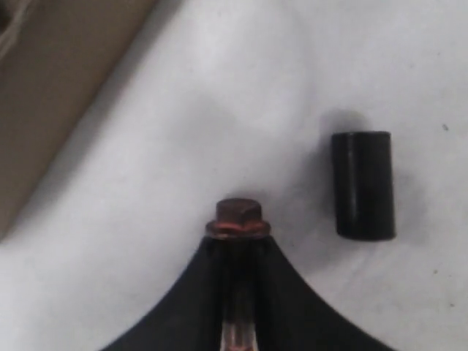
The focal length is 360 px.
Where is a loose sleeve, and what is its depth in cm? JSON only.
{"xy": [363, 184], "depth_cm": 11.9}
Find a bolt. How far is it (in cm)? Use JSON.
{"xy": [238, 218], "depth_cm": 10.8}
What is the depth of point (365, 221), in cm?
11.9
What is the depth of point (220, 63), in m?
0.131
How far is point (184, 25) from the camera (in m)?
0.131
